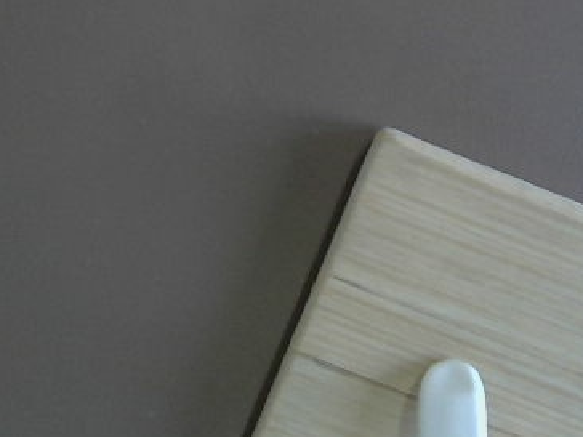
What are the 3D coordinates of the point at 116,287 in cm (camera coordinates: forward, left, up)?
(22.1, 5.0, -2.0)

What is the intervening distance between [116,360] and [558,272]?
0.128 meters

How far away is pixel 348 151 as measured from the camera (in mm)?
206

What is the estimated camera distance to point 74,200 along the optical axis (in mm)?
217

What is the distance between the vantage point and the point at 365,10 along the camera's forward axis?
199 mm

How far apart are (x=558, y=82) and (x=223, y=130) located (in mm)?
94

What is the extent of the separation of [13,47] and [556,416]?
179mm

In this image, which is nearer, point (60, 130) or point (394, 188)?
point (394, 188)

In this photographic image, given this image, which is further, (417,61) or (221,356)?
(221,356)

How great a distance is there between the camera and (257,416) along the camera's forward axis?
22.3 cm

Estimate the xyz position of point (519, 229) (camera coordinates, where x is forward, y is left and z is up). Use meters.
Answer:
(0.189, -0.059, -0.003)

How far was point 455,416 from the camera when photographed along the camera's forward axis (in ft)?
0.613

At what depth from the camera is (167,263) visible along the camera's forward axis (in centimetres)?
21.8

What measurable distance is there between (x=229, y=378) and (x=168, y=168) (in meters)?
0.063

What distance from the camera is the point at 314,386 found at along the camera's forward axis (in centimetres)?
20.1

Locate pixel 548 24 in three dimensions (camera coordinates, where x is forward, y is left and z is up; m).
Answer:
(0.194, -0.070, 0.053)

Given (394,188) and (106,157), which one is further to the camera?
(106,157)

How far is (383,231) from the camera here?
192 millimetres

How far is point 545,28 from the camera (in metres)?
0.195

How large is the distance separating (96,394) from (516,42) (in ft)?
0.516

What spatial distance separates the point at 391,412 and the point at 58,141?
0.119 m
